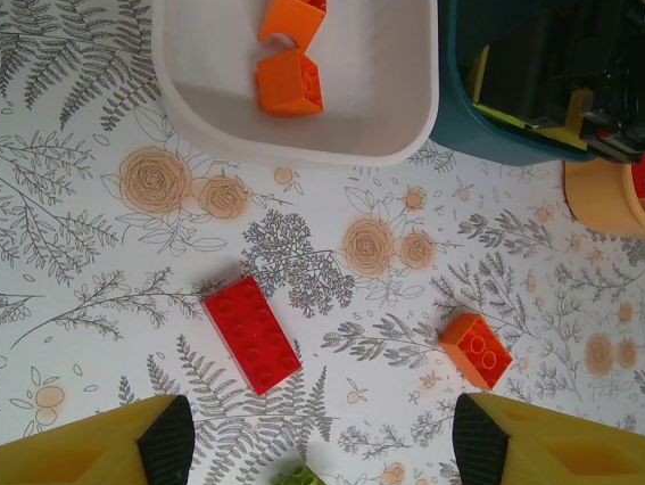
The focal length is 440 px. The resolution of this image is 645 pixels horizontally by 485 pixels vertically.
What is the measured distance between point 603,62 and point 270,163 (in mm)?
188

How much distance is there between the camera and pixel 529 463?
0.062 meters

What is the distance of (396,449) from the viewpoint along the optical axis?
12.16 inches

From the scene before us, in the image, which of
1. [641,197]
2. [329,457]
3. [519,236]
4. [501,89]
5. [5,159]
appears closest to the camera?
[5,159]

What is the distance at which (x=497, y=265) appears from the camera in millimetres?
363

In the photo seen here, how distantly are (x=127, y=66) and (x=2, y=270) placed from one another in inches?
5.20

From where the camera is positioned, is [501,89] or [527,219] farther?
[527,219]

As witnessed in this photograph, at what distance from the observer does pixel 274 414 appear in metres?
0.275

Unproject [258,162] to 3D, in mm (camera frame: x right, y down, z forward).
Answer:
(-40, -50, 279)

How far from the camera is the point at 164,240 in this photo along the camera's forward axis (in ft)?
0.843

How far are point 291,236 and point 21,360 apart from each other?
0.540ft

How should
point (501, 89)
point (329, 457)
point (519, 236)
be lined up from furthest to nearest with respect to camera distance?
point (519, 236) > point (329, 457) > point (501, 89)

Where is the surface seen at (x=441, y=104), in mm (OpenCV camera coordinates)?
(78, -90, 293)

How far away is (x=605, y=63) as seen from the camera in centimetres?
22.0

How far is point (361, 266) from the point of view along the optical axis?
1.018ft

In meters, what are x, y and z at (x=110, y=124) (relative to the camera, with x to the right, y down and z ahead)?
(-0.121, -0.067, 0.250)

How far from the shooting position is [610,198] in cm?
36.0

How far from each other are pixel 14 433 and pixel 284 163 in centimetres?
20.9

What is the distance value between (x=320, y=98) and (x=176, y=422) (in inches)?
9.64

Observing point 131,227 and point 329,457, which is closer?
point 131,227

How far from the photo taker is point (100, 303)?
9.45 inches

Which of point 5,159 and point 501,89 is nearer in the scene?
point 5,159
